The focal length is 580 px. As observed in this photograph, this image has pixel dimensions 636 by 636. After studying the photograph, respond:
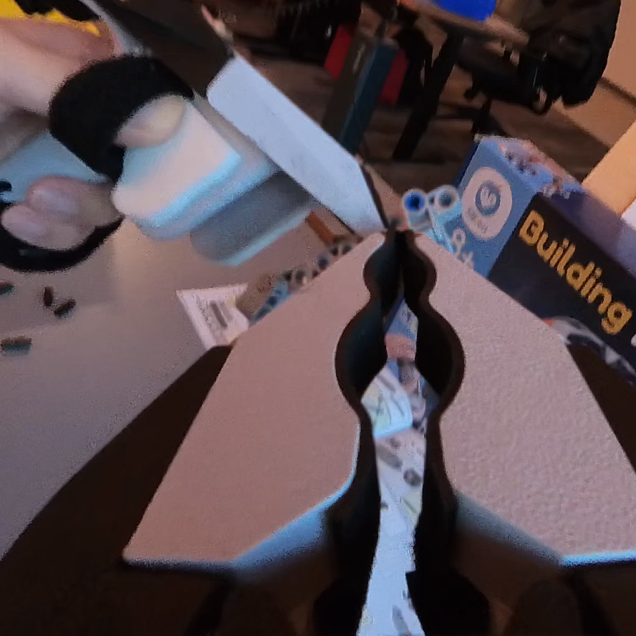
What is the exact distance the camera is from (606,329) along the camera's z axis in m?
0.298

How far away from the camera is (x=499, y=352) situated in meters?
0.091

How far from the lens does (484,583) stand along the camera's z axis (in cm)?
7.2

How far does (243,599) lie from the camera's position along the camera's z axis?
64mm

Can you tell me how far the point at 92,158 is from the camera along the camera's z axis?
0.175 meters

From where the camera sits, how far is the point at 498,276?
361 millimetres

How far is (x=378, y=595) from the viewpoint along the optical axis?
356 millimetres
